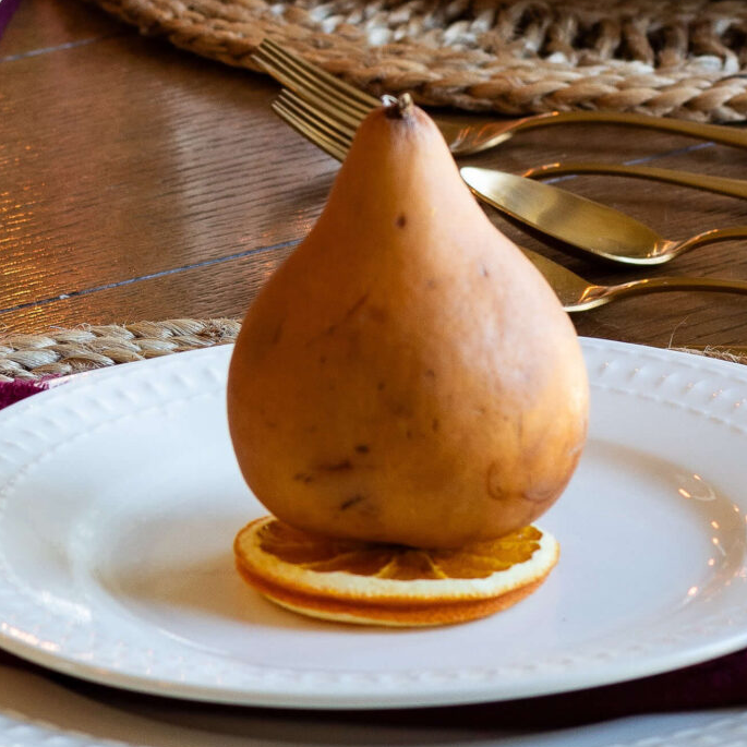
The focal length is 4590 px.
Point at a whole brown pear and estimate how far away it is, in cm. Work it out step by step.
Position in the image: (407, 362)
Opposite edges: (390, 99), (423, 541)
Apparent size = sqrt((423 - 390)**2 + (541 - 99)**2) = 443 px
Physical size ~ 8.8 cm
Depth = focal length * physical size / apparent size = 4590 * 8.8 / 443 = 91.2 cm
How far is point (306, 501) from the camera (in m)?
0.917
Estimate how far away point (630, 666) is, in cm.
87.0
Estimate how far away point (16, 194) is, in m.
1.217
